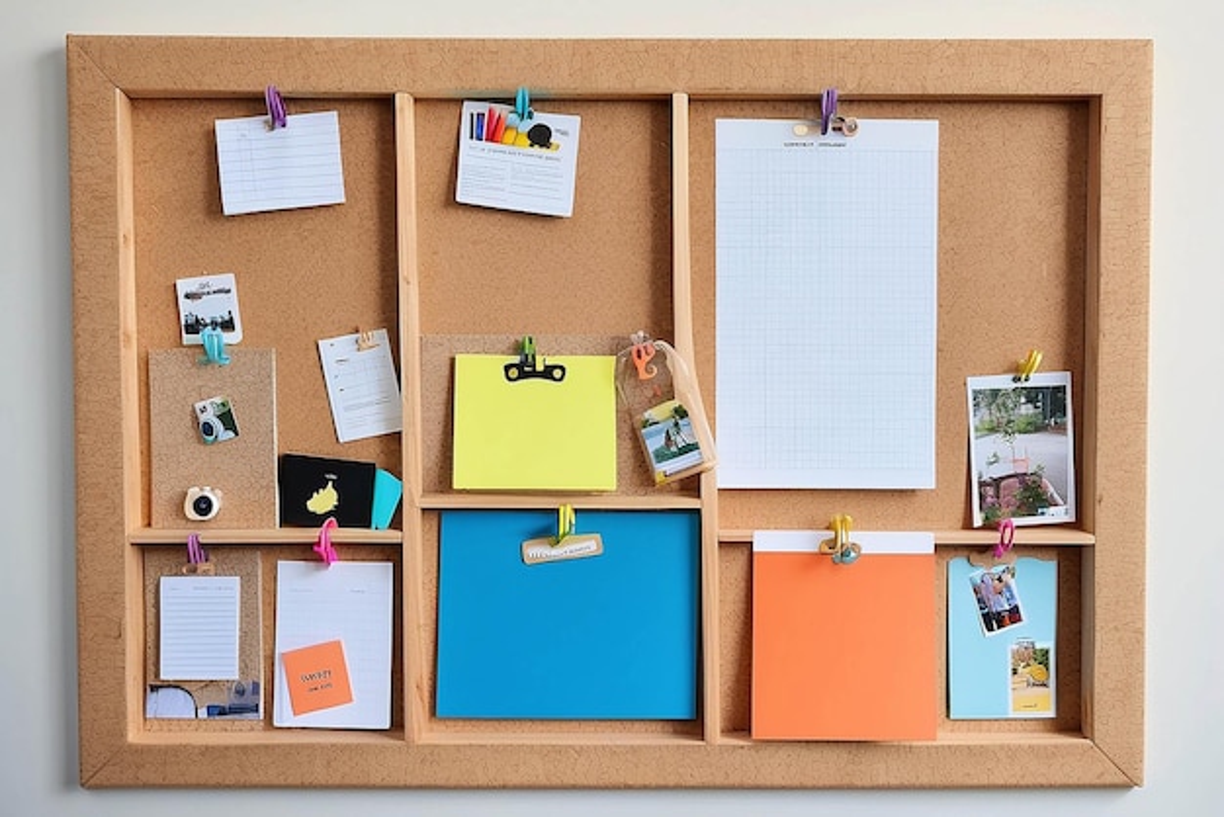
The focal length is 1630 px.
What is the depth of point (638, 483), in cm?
165.8
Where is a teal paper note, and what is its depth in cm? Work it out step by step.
Position in the image: (568, 618)
Opposite edges: (438, 620), (697, 616)
Size in the image = sqrt((697 - 438)^2 + (620 - 616)^2) = 259 px
Real size ≈ 26.2 cm
Depth = focal length * real size / size in the image = 1630 * 26.2 / 259 = 164.9 cm
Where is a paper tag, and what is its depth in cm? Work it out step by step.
Position in the image: (562, 548)
Opposite edges: (523, 554), (603, 544)
Size in the image = sqrt((603 - 523)^2 + (554 - 544)^2) = 81 px
Real size ≈ 8.2 cm
Depth = focal length * real size / size in the image = 1630 * 8.2 / 81 = 165.0 cm
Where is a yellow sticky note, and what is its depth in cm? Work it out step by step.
Position in the image: (534, 425)
Opposite edges: (454, 425), (614, 427)
Size in the image = sqrt((614 - 454)^2 + (427 - 425)^2) = 160 px
Real size ≈ 16.1 cm
Depth = focal length * real size / size in the image = 1630 * 16.1 / 160 = 164.0 cm
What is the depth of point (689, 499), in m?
1.642
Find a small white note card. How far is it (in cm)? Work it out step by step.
Position in the image: (280, 163)
Opposite edges: (218, 169), (339, 157)
Size in the image = sqrt((339 - 218)^2 + (169 - 157)^2) = 122 px
Real size ≈ 12.3 cm
Depth = focal length * real size / size in the image = 1630 * 12.3 / 122 = 164.3 cm
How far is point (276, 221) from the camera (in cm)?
165.9
